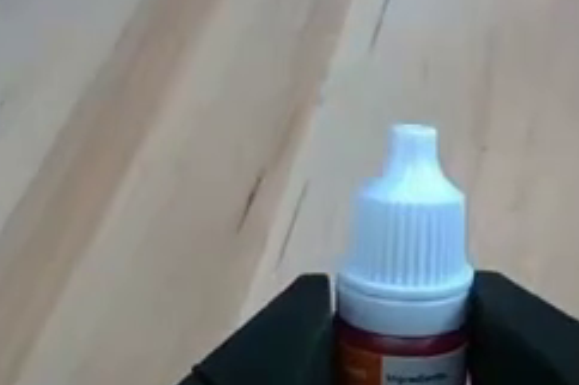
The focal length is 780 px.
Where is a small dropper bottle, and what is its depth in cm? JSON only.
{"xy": [405, 273], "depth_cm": 9.5}
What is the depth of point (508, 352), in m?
0.087
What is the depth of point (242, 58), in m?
0.231
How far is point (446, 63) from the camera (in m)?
0.215
